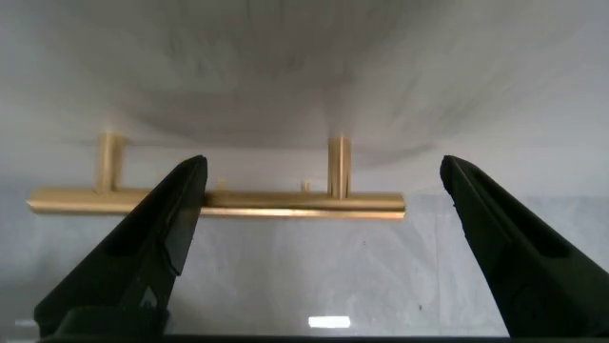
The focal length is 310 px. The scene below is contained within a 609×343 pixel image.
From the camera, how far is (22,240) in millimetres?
508

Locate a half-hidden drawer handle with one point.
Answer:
(284, 202)

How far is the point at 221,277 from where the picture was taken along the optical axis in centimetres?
52.5

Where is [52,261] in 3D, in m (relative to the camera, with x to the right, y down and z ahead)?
(-0.415, 0.151, 0.511)

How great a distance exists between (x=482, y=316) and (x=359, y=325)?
22.4 cm

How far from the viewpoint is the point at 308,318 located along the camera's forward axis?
53.4 centimetres

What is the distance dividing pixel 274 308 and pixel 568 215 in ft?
1.72

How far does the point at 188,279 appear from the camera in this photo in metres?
0.52

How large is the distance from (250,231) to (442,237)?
1.104ft

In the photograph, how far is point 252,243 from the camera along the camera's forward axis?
52.9 cm

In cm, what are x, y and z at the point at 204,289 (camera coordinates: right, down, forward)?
(-16.7, 20.1, 52.4)

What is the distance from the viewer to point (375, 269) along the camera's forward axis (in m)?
0.54

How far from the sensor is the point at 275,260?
53.2 cm

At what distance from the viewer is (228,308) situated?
52.5 cm

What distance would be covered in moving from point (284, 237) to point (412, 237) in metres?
0.22
